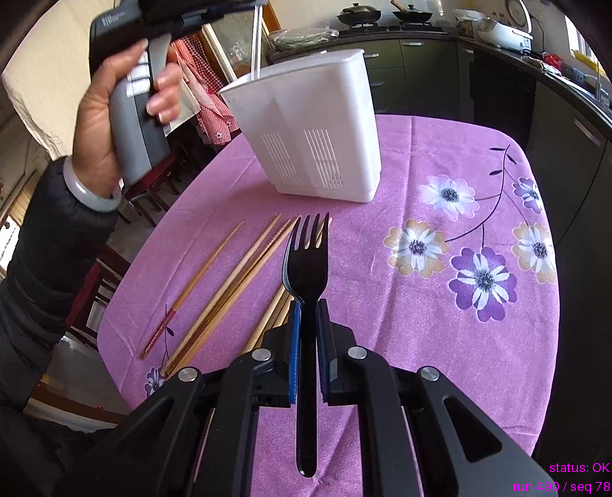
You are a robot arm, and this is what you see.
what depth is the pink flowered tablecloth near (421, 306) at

17.3 centimetres

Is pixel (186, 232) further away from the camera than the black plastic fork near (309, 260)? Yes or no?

Yes

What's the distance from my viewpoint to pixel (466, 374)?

12.9 centimetres

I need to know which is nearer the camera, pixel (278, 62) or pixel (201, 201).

Pixel (201, 201)

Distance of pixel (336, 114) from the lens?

16.9 centimetres

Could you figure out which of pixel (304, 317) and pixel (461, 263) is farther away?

Pixel (461, 263)

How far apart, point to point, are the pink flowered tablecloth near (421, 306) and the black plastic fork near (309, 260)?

10.5 centimetres

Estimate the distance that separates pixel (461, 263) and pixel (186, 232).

36.5 centimetres

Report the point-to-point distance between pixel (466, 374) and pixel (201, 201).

42.6 centimetres

